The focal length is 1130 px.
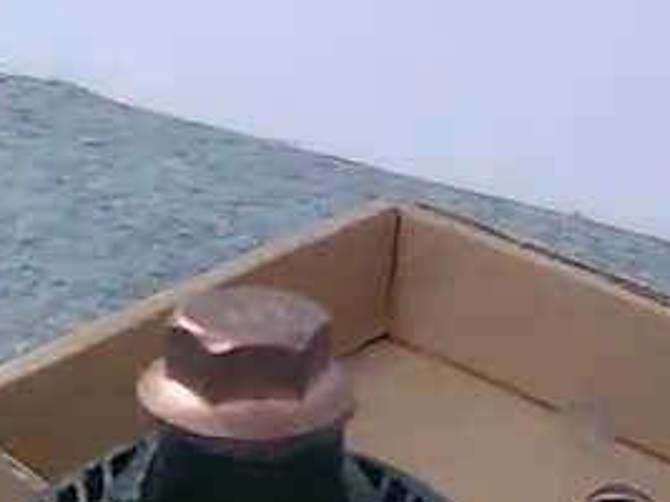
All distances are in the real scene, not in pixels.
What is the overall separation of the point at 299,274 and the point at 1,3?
0.277 meters

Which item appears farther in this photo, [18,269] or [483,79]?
[483,79]

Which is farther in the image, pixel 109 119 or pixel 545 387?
pixel 109 119

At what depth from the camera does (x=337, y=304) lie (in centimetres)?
29.7

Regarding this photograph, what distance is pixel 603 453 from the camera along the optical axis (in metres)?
0.283

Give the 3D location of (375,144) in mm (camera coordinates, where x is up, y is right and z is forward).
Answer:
(43, 16, 454)

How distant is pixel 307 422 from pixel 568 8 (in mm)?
331

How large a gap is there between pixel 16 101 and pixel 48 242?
13.2cm

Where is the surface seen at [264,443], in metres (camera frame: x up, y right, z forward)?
(-0.018, -0.007, 0.107)

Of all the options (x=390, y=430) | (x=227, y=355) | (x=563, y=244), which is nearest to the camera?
(x=227, y=355)

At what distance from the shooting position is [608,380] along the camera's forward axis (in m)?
0.284

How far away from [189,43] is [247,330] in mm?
373

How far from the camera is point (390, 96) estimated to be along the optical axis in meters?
0.445

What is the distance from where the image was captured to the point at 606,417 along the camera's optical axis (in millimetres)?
287

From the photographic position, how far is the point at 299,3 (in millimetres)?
445

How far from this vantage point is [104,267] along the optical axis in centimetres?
34.4

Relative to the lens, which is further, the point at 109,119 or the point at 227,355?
the point at 109,119

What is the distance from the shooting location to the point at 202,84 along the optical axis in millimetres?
471

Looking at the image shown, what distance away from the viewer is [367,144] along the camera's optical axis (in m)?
0.455

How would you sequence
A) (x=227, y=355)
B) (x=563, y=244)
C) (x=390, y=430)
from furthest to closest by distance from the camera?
(x=563, y=244) → (x=390, y=430) → (x=227, y=355)

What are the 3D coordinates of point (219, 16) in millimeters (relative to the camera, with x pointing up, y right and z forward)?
(96, -47, 458)

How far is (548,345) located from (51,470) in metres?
0.130

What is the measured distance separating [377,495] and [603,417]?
0.186m
